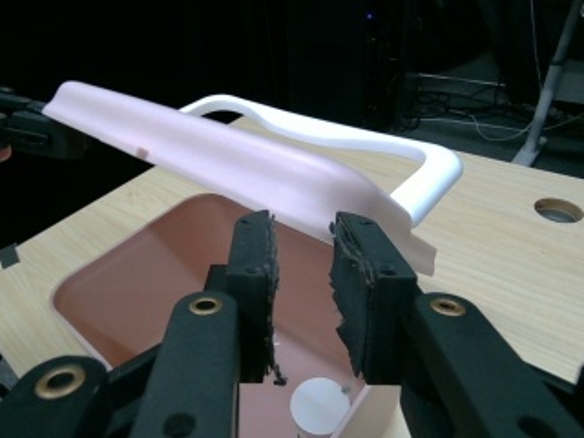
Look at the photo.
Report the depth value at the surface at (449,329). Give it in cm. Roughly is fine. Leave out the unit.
6
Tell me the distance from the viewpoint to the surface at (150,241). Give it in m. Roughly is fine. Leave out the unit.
0.32
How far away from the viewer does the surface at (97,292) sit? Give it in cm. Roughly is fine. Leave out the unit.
30
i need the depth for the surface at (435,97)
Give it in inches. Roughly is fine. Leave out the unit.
88
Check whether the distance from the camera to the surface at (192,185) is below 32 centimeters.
No.
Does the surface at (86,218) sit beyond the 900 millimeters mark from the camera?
No.
